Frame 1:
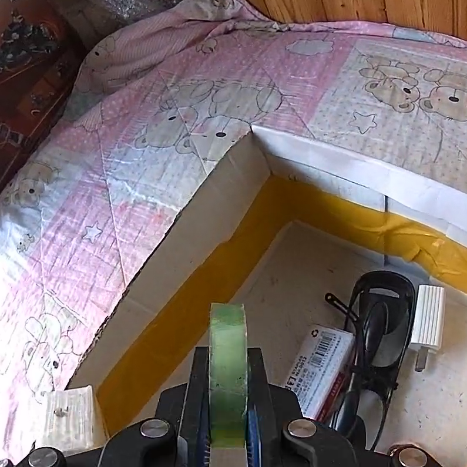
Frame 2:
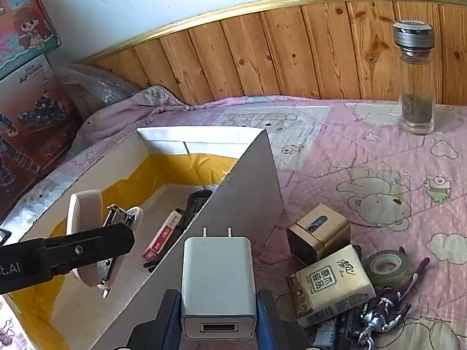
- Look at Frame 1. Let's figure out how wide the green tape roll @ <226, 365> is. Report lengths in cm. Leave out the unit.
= 1.0
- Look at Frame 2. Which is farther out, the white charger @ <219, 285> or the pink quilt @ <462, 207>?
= pink quilt
